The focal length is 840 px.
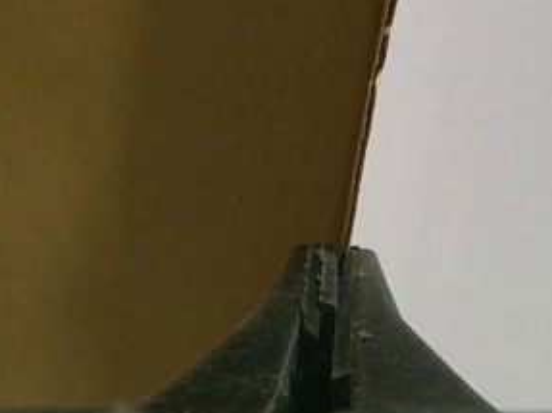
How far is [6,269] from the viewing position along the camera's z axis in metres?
0.20

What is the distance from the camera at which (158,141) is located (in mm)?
187

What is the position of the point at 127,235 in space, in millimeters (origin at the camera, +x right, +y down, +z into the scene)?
(-32, 6, 193)

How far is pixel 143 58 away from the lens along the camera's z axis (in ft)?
0.61

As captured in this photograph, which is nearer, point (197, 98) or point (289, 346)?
point (289, 346)

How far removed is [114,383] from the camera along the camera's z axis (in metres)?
0.20

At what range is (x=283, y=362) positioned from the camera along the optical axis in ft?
0.30

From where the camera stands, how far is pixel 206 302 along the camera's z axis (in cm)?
18.5

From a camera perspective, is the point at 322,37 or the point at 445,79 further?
the point at 445,79

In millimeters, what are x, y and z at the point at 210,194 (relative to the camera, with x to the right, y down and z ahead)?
(-13, -3, 182)

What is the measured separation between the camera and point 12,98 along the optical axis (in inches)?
7.62

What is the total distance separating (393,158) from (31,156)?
433 millimetres

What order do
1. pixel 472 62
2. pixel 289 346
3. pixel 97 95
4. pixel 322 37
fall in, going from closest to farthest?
pixel 289 346 < pixel 322 37 < pixel 97 95 < pixel 472 62

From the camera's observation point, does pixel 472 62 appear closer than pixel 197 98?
No

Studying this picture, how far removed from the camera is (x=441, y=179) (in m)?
0.60

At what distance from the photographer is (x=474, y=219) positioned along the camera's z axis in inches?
23.56

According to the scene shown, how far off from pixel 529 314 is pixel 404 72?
0.657ft

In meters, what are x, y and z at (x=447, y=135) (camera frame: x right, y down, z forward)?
(0.124, -0.051, 0.588)

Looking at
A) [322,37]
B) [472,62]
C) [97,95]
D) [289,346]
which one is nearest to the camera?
[289,346]

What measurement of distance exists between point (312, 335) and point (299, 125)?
7.5 cm

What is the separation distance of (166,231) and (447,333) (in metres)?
0.47

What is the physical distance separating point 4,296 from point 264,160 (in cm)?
7.3

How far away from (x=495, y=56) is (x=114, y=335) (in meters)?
0.43
